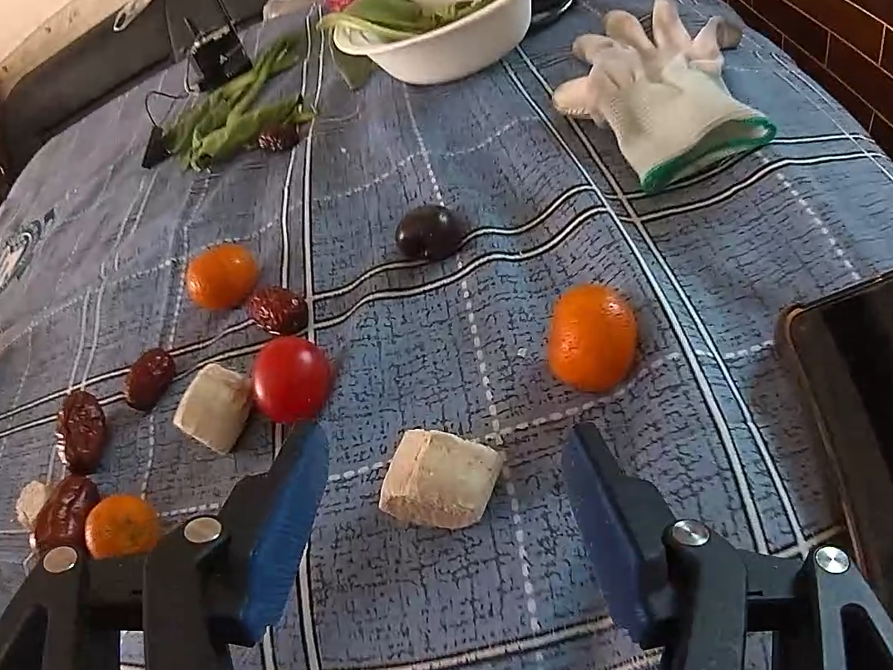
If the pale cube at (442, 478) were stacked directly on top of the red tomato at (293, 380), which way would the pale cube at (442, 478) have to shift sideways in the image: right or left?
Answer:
Left.
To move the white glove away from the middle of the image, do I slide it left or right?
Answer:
Right.
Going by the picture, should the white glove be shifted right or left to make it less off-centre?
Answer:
Left.
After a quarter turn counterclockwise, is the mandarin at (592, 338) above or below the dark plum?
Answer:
Above.
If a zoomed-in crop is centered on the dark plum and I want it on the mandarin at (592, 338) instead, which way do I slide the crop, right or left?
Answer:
Right.
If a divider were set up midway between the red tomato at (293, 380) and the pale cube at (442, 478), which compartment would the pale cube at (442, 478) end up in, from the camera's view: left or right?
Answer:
Right.
